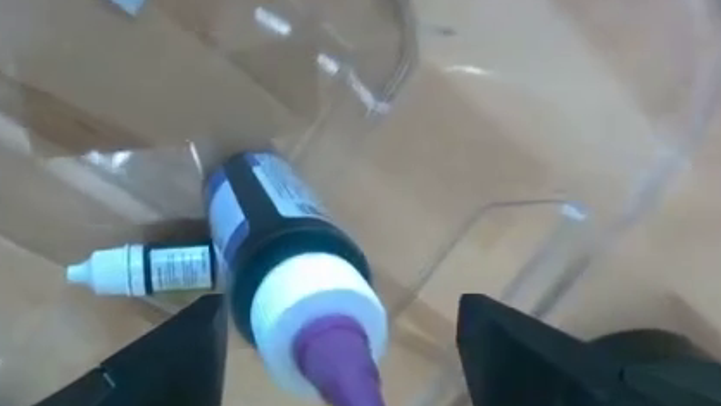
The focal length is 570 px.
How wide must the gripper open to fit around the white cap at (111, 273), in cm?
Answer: roughly 1.5 centimetres
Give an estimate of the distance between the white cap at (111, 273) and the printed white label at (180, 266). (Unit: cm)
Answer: roughly 2.2 centimetres
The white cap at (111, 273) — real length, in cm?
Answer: roughly 2.5 centimetres
